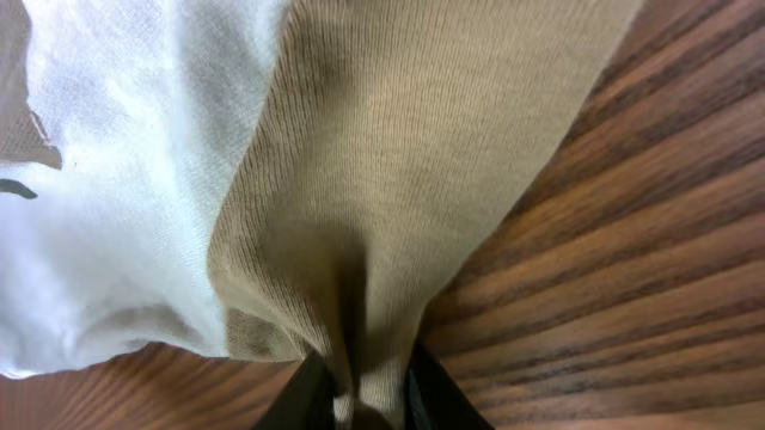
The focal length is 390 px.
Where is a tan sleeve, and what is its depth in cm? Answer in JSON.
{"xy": [428, 90], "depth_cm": 5.7}
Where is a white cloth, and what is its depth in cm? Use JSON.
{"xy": [150, 69], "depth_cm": 7.1}
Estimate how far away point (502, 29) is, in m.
0.049
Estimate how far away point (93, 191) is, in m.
0.095
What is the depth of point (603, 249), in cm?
6.4
